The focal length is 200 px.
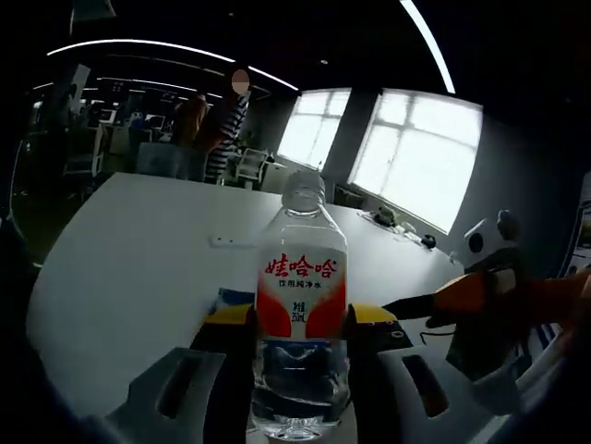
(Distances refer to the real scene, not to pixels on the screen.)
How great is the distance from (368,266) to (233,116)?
1.150 m

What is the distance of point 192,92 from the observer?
409.5cm

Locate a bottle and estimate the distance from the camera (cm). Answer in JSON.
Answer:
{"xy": [302, 324], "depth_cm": 8.1}

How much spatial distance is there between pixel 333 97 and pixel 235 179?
8.342 feet

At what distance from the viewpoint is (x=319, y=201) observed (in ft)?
0.430

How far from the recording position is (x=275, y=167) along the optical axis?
3.466m

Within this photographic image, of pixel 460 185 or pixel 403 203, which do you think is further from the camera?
pixel 403 203

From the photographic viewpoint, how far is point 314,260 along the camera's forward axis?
0.093 m

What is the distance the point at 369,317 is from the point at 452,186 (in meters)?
2.548

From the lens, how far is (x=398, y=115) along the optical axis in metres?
2.383

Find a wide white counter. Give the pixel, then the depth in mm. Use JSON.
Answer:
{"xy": [138, 250], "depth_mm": 315}

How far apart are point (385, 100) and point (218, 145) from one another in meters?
2.787

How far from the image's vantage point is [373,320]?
8.0 centimetres

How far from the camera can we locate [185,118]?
6.134 ft

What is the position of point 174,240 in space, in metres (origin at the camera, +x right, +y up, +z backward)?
(-0.315, -0.052, -0.412)

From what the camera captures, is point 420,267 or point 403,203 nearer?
point 420,267

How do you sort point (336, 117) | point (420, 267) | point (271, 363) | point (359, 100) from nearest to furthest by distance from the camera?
1. point (271, 363)
2. point (420, 267)
3. point (359, 100)
4. point (336, 117)

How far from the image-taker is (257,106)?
5659mm

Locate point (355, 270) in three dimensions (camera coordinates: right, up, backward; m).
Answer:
(0.181, -0.169, -0.613)
